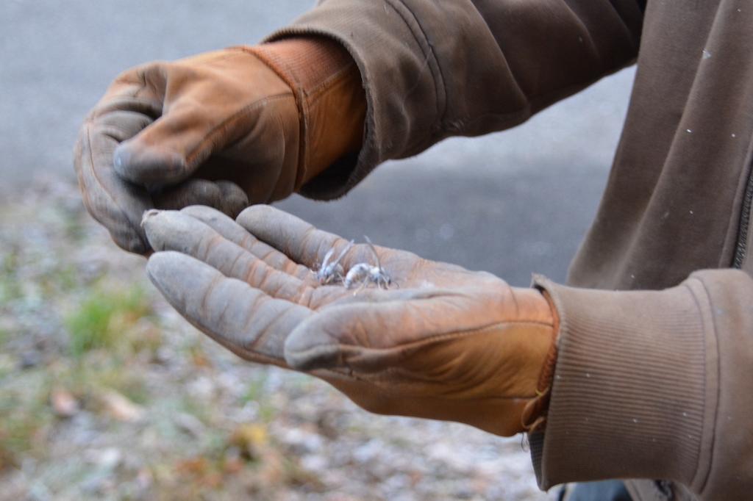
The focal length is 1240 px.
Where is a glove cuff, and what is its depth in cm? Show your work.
Location: (319, 98)
Opposite edges: (301, 37), (337, 159)
Apparent span = √((337 − 301)² + (159 − 37)²) = 127 px
Real span ≈ 7.6 cm
Depth = focal length × real span ÷ apparent span = 1240 × 7.6 ÷ 127 = 74.2 cm
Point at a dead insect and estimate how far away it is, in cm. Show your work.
Location: (368, 272)
Opposite edges: (345, 285), (381, 264)
Apparent span = √((381 − 345)² + (285 − 264)²) = 42 px
Real span ≈ 2.1 cm
Depth = focal length × real span ÷ apparent span = 1240 × 2.1 ÷ 42 = 62.0 cm
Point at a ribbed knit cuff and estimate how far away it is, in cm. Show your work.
Location: (626, 385)
Opposite edges: (597, 478), (654, 292)
Apparent span = √((654 − 597)² + (478 − 292)²) = 195 px
Real span ≈ 9.1 cm
Depth = focal length × real span ÷ apparent span = 1240 × 9.1 ÷ 195 = 57.9 cm
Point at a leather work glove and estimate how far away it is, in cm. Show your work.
Location: (366, 325)
Opposite edges: (152, 244), (550, 380)
Apparent span = √((550 − 152)² + (380 − 244)²) = 421 px
Real span ≈ 19.6 cm
Depth = focal length × real span ÷ apparent span = 1240 × 19.6 ÷ 421 = 57.7 cm
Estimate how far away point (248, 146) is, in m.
0.708
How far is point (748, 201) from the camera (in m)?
0.623
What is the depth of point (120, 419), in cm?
109.3
